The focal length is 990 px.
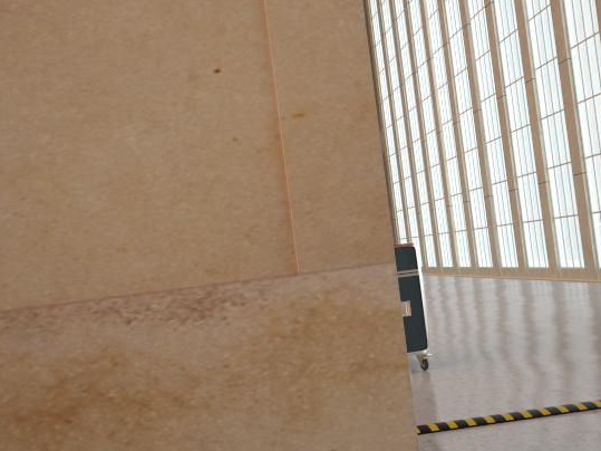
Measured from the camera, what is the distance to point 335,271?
5.49 m

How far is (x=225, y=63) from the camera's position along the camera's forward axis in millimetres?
5515

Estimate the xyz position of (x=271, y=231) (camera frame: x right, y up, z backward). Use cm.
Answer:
(-16, -3, -550)

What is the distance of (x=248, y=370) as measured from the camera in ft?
17.8

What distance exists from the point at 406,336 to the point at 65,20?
7.23m

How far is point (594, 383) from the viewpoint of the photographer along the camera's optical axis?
370 inches

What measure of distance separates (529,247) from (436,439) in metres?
29.4

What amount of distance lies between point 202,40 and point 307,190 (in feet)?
3.34

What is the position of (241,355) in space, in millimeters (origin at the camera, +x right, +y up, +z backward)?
(-326, -715, -5427)

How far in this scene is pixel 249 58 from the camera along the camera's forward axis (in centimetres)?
553

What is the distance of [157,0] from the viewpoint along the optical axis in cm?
549

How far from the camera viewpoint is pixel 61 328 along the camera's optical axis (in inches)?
210

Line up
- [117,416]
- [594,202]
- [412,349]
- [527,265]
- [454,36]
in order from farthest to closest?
[454,36], [527,265], [594,202], [412,349], [117,416]

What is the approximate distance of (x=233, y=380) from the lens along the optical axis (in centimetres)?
542

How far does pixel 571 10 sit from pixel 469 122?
12.3 m

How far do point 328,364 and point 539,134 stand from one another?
1149 inches

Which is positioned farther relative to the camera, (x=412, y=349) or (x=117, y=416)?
(x=412, y=349)

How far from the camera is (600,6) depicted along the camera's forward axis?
27311 millimetres

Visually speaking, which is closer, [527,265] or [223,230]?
[223,230]

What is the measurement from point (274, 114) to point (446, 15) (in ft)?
129

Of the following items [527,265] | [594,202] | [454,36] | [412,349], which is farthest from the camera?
[454,36]

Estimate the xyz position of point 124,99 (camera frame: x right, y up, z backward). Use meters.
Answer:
(-0.97, 0.69, -5.45)

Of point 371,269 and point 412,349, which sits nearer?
point 371,269
